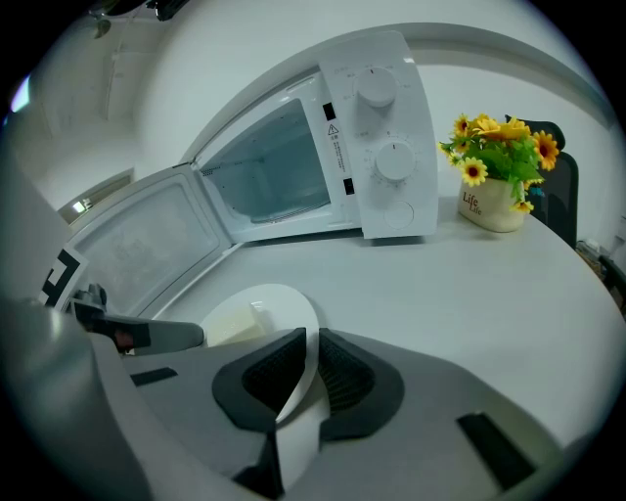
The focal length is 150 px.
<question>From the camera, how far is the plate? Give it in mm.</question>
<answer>146 mm</answer>
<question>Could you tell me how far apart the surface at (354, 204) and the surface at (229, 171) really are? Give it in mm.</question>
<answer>369 mm</answer>
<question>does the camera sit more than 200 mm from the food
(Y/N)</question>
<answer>N</answer>
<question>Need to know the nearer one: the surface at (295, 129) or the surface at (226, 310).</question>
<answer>the surface at (226, 310)</answer>
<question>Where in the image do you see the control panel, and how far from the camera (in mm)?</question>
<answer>(383, 138), 120 mm</answer>
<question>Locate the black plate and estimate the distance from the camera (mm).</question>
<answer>black plate not found</answer>
